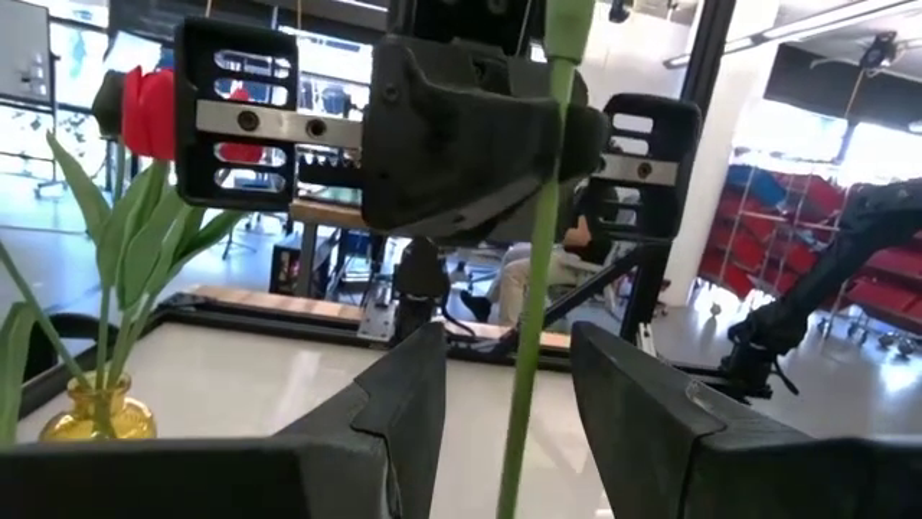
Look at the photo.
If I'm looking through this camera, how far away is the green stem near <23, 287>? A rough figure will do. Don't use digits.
Two hundred eighty-one millimetres
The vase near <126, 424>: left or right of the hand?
Left
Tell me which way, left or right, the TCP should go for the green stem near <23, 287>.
Left
